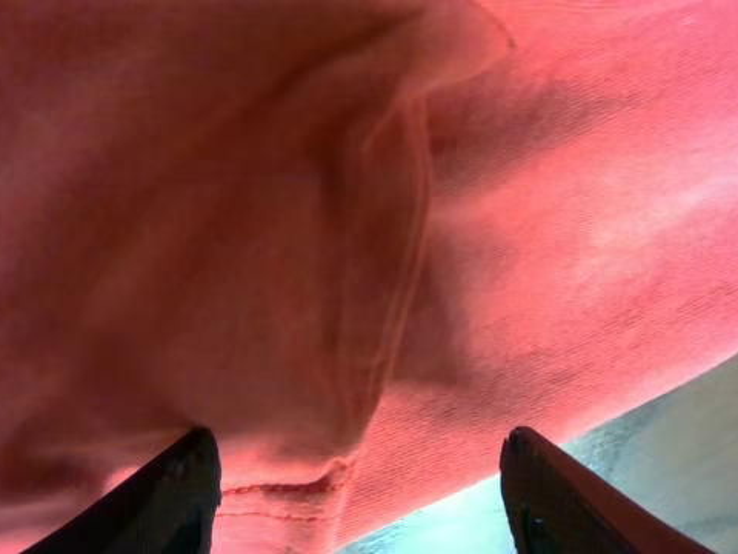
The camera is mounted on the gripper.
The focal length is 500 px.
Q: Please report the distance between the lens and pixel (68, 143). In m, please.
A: 0.086
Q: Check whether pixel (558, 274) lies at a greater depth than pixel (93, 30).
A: yes
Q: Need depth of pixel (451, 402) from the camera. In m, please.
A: 0.112
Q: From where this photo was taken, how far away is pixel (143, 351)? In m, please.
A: 0.097
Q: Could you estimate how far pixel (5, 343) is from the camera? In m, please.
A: 0.093
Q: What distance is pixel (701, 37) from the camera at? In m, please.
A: 0.101
